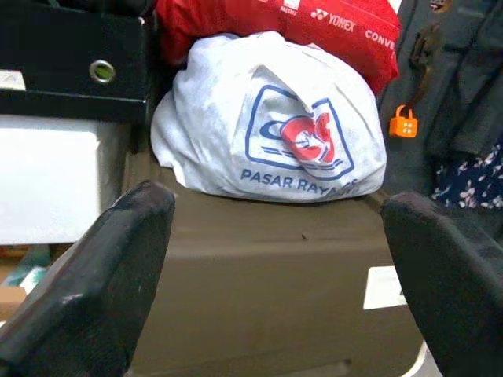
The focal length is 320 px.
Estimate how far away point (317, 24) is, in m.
0.450
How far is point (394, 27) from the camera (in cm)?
48.0
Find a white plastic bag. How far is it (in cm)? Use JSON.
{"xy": [268, 118], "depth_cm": 40.0}
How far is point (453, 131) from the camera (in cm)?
81.5
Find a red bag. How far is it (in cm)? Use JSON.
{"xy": [358, 31], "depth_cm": 45.9}
